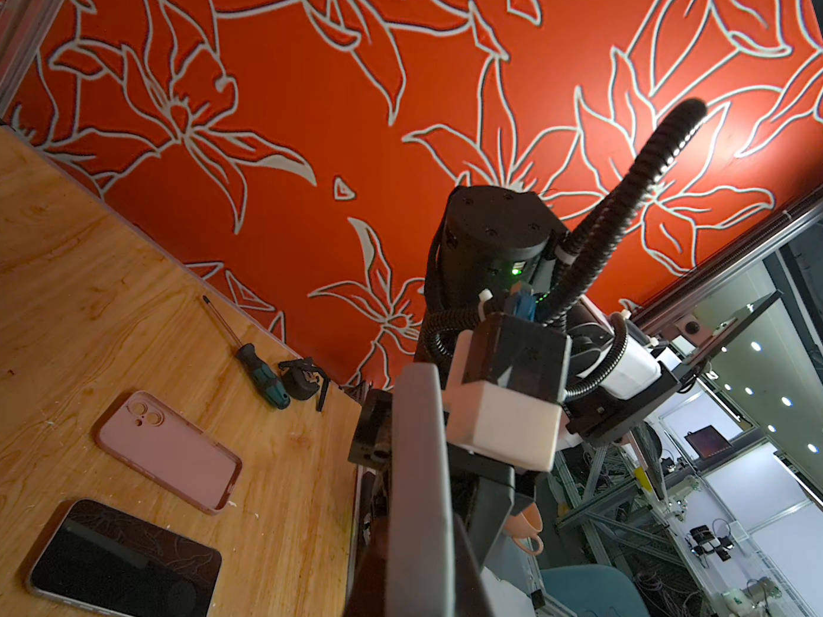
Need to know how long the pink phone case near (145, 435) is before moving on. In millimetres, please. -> Best guess, 151 millimetres.
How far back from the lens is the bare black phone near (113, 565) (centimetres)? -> Roughly 34 centimetres.
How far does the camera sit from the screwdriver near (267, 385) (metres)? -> 0.59 metres.
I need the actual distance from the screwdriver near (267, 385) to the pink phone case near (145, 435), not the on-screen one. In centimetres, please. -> Looks like 18 centimetres.
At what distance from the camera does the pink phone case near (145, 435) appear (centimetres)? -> Somewhere near 43 centimetres.
